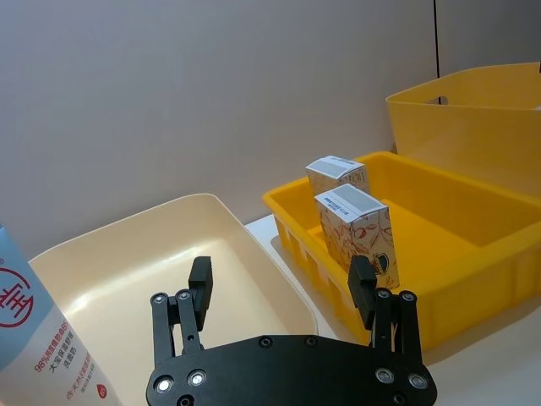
(1) Is the gap between the camera and point column 255, row 85 smaller than 700 mm? Write 1 for yes and 0 for no.
Solution: 1
(2) Report the depth value at point column 232, row 56. Use millimeters. Digits only.
Solution: 433
(3) Estimate the camera's range to point column 390, row 174. Use millimeters. Digits only.
Solution: 430
(4) Okay, point column 89, row 299 versus point column 448, row 345: which one's closer to the camera?
Solution: point column 448, row 345
(5) How far does point column 84, row 178 lie from the point of view of this shot, in millimeters? Digits only.
Solution: 417
(6) What's the 3D distance point column 64, row 112 to point column 89, row 299, in millimeters? Digits only.
Solution: 233
(7) Distance from camera to point column 64, row 112: does it exceed 190 mm? Write 1 for yes and 0 for no.
Solution: 1
(8) Taking depth into account, what's the distance between point column 390, row 174 and point column 232, row 56, in millimeters? Digits only.
Solution: 257
